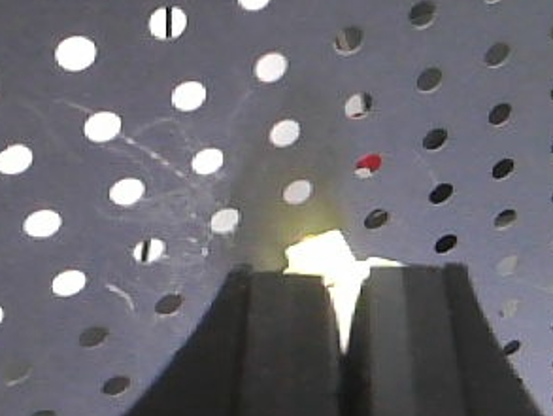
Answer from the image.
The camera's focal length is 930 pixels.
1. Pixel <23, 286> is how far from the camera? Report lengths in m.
0.184
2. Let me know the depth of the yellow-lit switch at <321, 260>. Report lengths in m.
0.201
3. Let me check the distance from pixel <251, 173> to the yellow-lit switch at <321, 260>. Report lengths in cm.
2.7
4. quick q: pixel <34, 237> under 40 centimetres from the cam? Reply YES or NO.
YES
